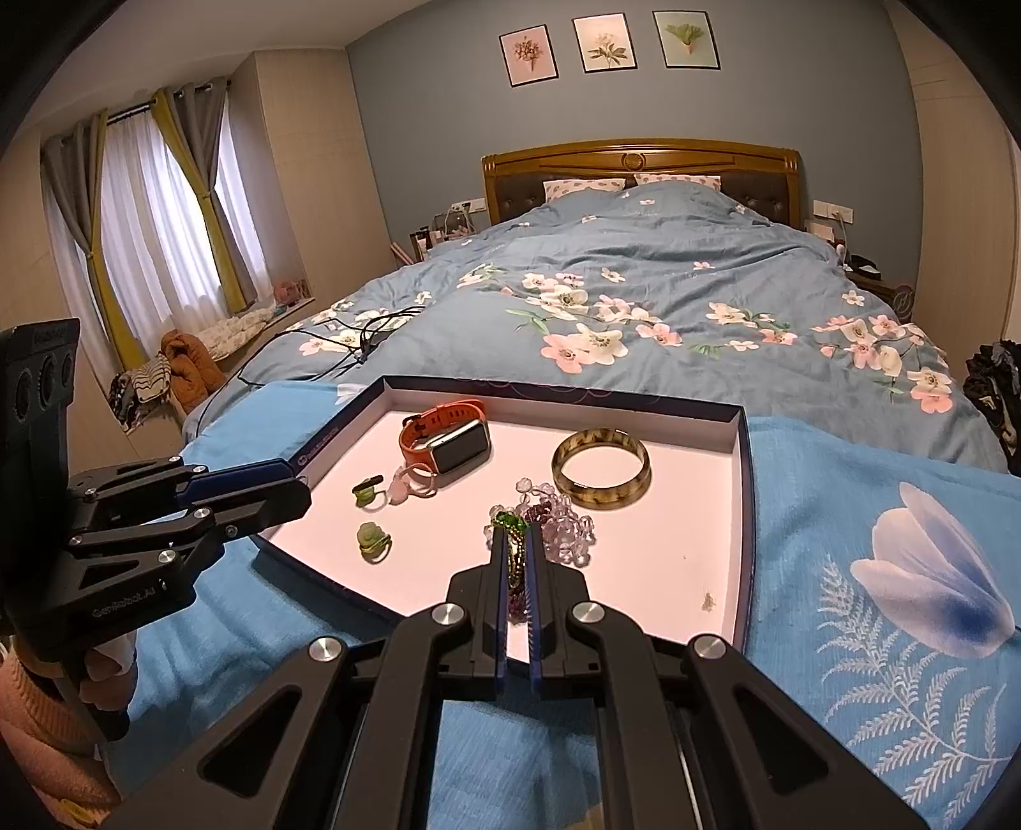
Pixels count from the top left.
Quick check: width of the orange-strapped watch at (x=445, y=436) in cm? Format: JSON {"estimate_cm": 6.1}
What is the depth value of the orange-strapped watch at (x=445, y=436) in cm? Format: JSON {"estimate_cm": 25.8}
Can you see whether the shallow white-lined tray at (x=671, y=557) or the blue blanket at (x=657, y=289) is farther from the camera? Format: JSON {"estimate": "blue blanket"}
